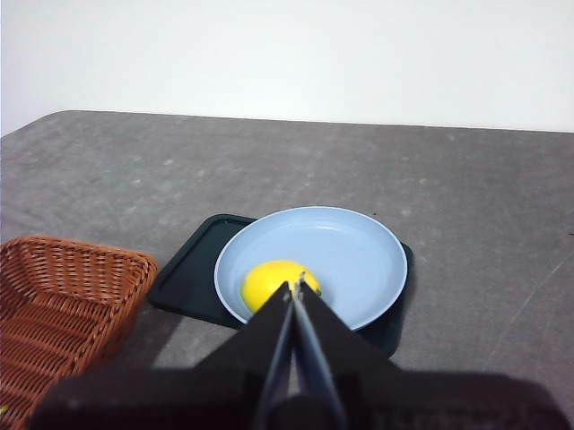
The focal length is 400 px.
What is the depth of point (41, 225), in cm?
58.0
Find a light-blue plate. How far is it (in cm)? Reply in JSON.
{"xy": [350, 251], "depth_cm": 45.7}
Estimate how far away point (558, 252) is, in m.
0.45
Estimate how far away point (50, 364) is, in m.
0.38
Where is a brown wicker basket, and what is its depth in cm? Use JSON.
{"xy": [54, 305], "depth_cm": 43.6}
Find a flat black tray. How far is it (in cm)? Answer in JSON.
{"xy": [190, 273], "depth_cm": 46.4}
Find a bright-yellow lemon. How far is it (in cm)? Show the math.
Position in the image: (269, 281)
Edges: (240, 292), (310, 272)
Size in the image = √((310 − 240)² + (292 − 272)²) = 73 px
Real size ≈ 6.8 cm
Depth = focal length × real size ÷ size in the image = 400 × 6.8 ÷ 73 = 37.3 cm
